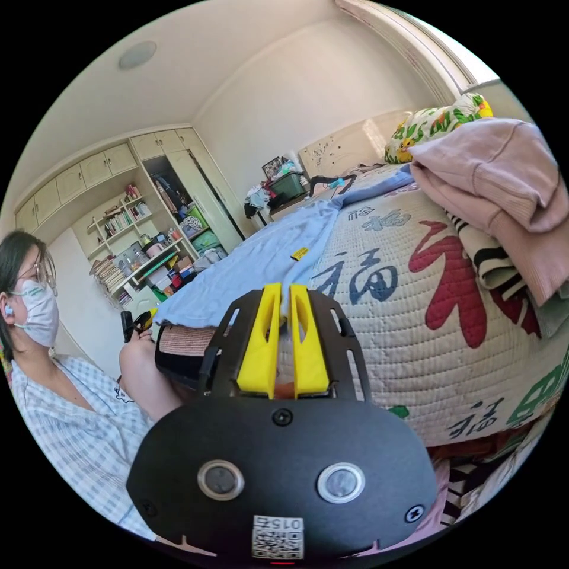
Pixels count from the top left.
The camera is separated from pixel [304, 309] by 9.7 centimetres.
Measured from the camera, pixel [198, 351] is 22.2 centimetres away.
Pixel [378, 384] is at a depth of 10.4 centimetres.
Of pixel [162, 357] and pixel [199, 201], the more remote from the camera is pixel [199, 201].
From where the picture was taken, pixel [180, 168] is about 185.3 centimetres away.
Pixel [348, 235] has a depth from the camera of 26.4 centimetres.
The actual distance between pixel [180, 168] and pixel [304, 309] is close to 296.1 centimetres.
